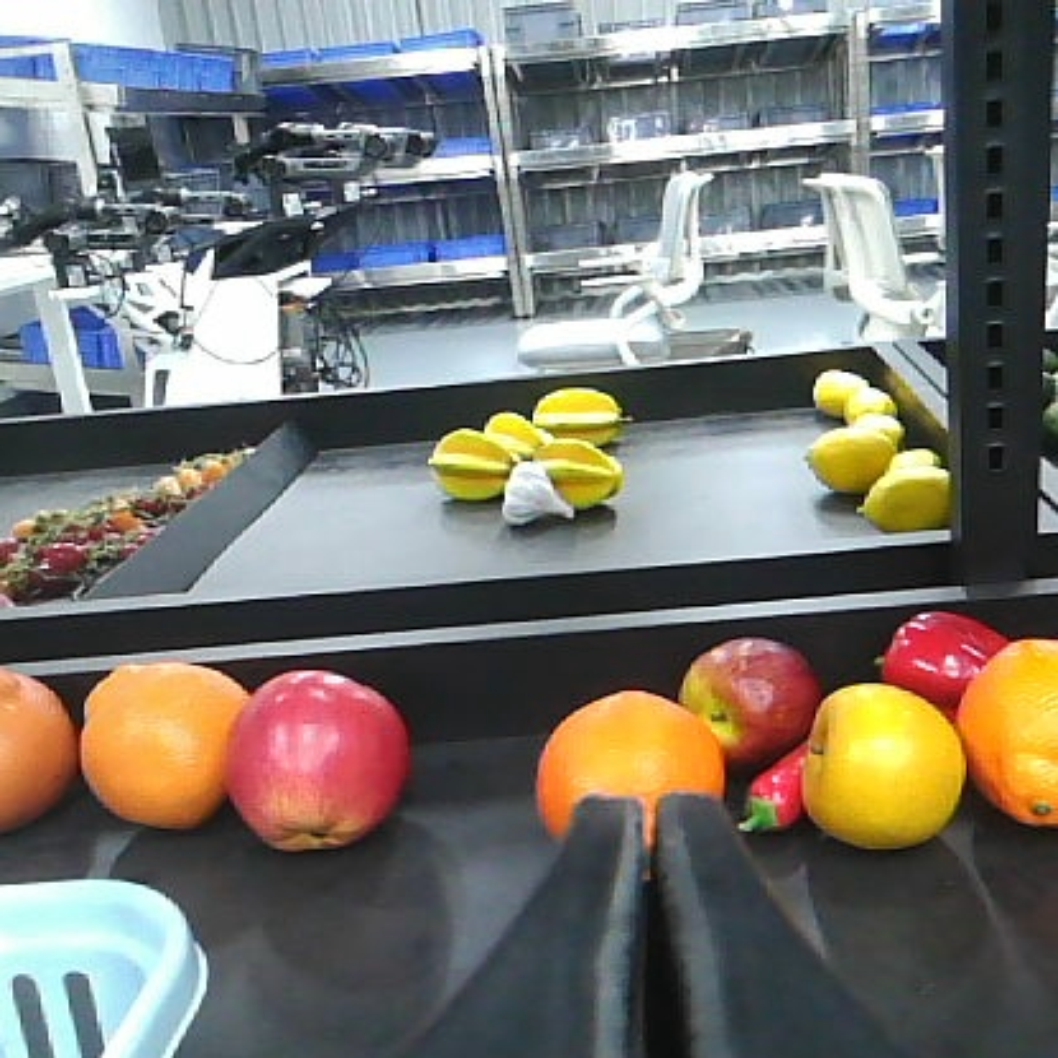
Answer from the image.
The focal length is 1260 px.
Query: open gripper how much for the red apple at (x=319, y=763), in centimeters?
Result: Roughly 9 cm
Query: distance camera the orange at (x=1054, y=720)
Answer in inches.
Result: Roughly 24 in
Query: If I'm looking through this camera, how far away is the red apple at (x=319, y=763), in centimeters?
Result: Roughly 66 cm
